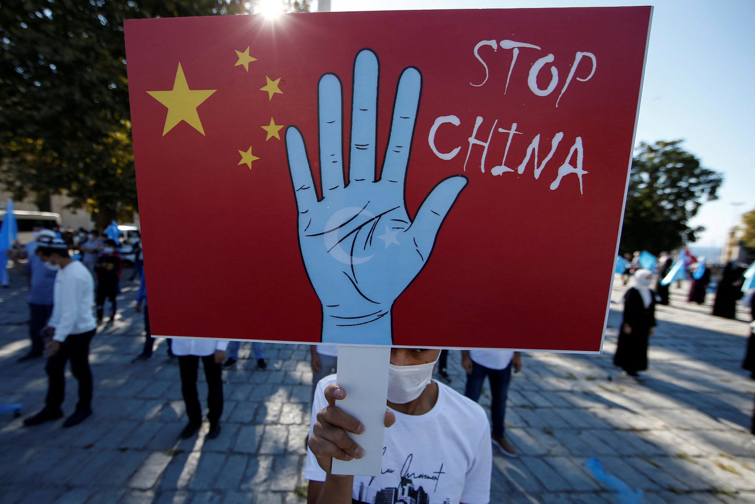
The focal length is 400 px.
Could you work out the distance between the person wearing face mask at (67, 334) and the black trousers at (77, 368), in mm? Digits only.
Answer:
409
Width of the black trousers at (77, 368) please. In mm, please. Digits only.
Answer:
451
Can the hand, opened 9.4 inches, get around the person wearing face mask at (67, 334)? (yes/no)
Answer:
no
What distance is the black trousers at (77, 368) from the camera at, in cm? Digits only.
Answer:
379.9
